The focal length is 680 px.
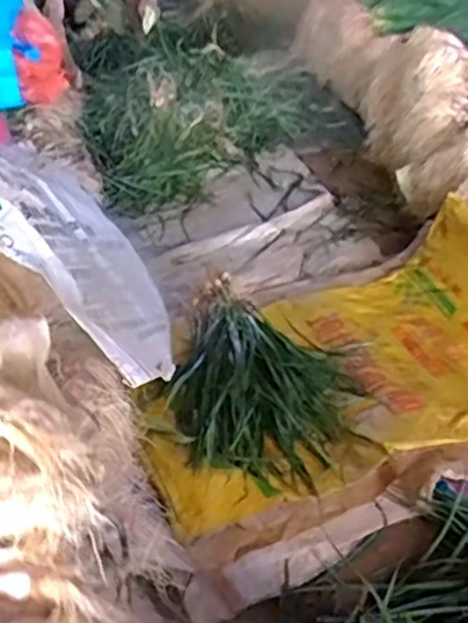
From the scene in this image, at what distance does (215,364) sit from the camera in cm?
115.7

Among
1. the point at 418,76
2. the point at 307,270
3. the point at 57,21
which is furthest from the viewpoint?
the point at 57,21

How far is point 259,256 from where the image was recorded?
1.64 m

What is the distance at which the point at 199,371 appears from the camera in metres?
1.16

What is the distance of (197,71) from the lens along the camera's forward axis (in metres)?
2.10

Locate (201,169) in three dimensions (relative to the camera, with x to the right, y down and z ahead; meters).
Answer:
(-0.093, -0.391, 1.981)

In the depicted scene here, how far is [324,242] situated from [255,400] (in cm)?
71.0

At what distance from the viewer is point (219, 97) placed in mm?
2079

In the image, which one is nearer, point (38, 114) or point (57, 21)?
point (38, 114)

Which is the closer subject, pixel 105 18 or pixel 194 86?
pixel 194 86

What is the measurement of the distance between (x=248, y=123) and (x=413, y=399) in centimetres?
124.3

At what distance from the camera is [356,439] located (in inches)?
41.84

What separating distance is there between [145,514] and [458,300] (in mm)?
887

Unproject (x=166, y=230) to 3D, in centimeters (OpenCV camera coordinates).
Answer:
(-17.1, -19.9, 176.5)

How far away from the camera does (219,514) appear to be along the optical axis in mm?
956

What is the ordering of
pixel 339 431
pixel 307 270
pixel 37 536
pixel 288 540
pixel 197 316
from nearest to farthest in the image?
pixel 37 536, pixel 288 540, pixel 339 431, pixel 197 316, pixel 307 270

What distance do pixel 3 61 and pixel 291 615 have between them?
101.0 cm

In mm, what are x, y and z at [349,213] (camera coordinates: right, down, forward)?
(298, -245, 1815)

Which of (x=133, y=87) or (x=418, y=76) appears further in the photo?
(x=133, y=87)

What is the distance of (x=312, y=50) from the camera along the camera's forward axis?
2.29 metres

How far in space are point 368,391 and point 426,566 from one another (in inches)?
12.62

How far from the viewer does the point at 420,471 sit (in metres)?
1.01

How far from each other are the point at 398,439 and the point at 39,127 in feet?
3.67
